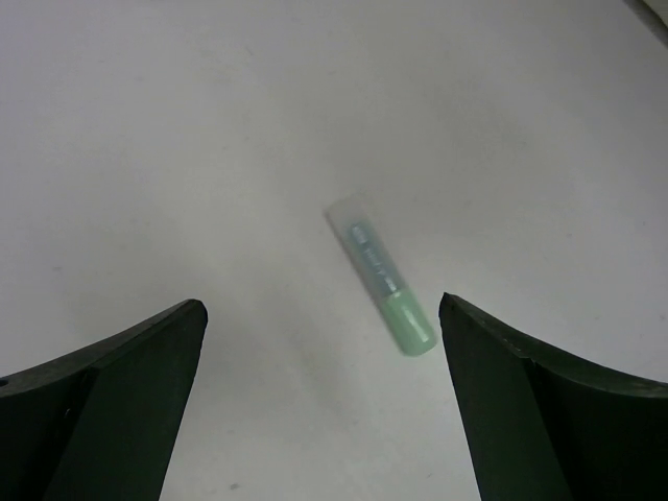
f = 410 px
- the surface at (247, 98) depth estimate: 12.7 inches
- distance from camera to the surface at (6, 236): 12.0 inches
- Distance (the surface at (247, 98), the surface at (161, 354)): 10.1 inches
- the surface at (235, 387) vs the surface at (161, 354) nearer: The surface at (161, 354)
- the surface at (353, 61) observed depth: 12.9 inches
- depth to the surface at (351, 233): 11.9 inches
